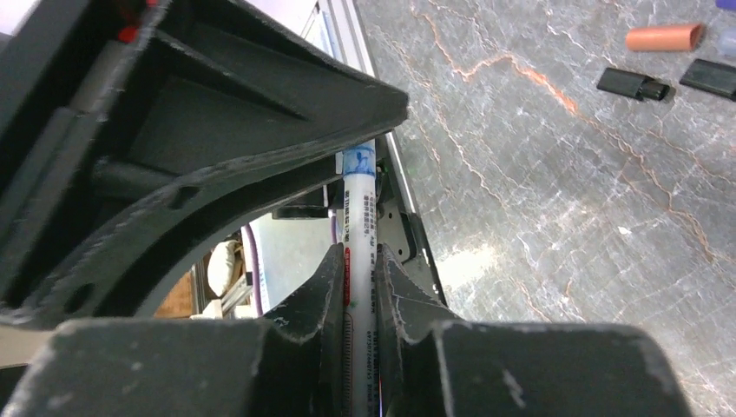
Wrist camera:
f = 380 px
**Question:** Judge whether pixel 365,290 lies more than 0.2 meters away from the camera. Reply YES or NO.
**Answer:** NO

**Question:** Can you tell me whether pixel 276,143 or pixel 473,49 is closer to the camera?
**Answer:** Of pixel 276,143 and pixel 473,49, the camera is closer to pixel 276,143.

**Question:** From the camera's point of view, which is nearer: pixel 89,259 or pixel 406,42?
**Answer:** Measured from the camera, the closer of pixel 89,259 and pixel 406,42 is pixel 89,259.

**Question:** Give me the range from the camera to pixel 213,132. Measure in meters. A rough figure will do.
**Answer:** The depth of pixel 213,132 is 0.11 meters.

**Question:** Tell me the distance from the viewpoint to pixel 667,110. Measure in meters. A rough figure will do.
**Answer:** The distance between the lens and pixel 667,110 is 0.20 meters.

